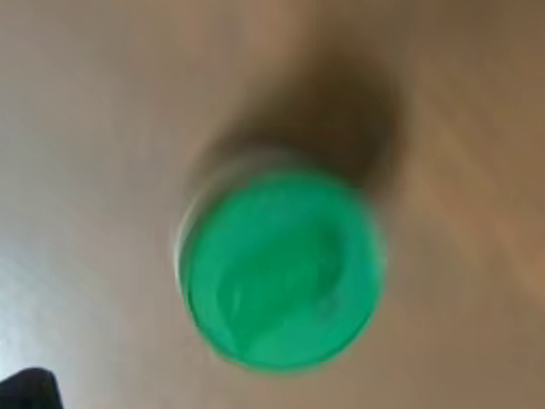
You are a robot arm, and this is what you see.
What's the length of the vector from the spot at pixel 158,135 to the spot at pixel 496,83?
A. 371 millimetres
B. 561 millimetres
C. 161 millimetres
D. 245 millimetres
Answer:
C.
Using depth, how far is the spot at pixel 81,107 from the spot at pixel 344,83?
A. 320 millimetres
B. 112 millimetres
C. 189 millimetres
Answer:
B.
What is the range offset of the spot at pixel 344,83 behind the spot at pixel 316,262?
A. 38 millimetres
B. 78 millimetres
Answer:
B.
The spot at pixel 496,83 — depth?
A. 130 millimetres
B. 332 millimetres
C. 208 millimetres
Answer:
B.
Please report the distance between the lens and the spot at pixel 124,189.
A. 308 millimetres
B. 146 millimetres
Answer:
A.
The spot at pixel 158,135 vs the spot at pixel 347,273: is the first one nearer the camera?
A. Yes
B. No
Answer:
B.
Let me know the depth of the spot at pixel 81,107.
A. 515 millimetres
B. 884 millimetres
C. 300 millimetres
Answer:
C.
